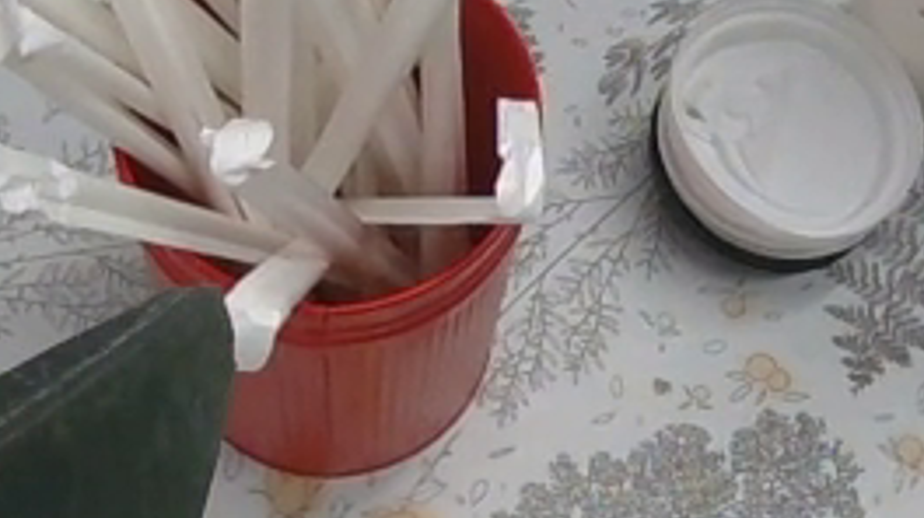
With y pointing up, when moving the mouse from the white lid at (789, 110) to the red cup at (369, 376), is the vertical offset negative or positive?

Negative

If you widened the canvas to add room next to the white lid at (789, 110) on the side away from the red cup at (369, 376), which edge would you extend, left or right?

Right

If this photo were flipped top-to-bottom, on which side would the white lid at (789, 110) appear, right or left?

Right

